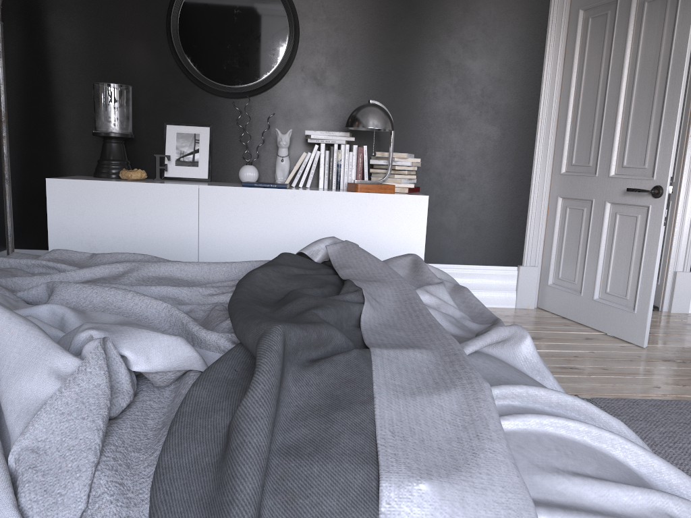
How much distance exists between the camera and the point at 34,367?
2.99 ft

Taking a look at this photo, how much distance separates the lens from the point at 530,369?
155 centimetres

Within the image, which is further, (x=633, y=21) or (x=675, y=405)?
(x=633, y=21)

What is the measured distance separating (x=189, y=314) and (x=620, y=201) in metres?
3.32

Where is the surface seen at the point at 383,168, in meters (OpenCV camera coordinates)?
(0.27, -0.72, 4.21)

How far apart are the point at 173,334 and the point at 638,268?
3.48 metres

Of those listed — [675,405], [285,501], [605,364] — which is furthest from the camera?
[605,364]

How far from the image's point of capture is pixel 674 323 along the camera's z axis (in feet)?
14.8

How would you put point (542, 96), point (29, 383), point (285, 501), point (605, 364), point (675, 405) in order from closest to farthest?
point (285, 501) → point (29, 383) → point (675, 405) → point (605, 364) → point (542, 96)

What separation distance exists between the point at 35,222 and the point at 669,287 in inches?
194

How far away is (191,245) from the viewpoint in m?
3.83

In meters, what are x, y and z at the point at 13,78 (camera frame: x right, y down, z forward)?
(-2.31, -1.34, 4.16)

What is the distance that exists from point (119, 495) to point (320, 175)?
3483mm

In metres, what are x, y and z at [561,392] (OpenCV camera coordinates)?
(0.40, 0.23, 1.11)

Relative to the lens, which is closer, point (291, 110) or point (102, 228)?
point (102, 228)

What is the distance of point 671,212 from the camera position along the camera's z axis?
15.8ft

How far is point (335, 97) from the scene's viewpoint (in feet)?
14.3

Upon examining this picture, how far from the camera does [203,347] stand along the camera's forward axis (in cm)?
128

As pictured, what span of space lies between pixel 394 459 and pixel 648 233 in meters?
3.51

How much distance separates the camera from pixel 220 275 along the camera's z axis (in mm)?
2004

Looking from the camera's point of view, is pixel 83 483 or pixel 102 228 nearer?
pixel 83 483

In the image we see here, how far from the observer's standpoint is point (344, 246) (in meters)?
2.23

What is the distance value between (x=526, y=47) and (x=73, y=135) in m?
3.34
